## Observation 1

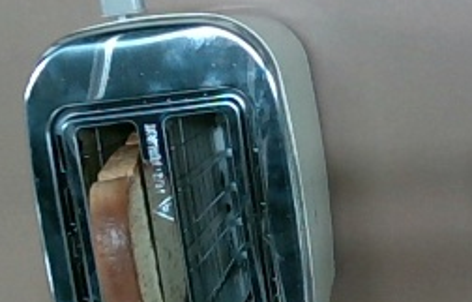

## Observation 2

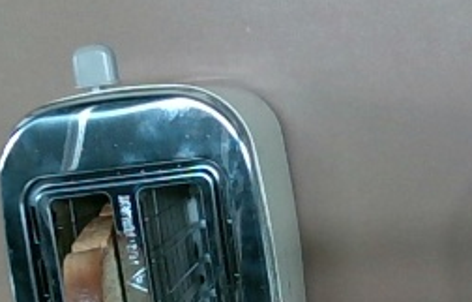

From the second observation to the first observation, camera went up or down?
down
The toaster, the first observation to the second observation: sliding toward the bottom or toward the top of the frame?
toward the bottom
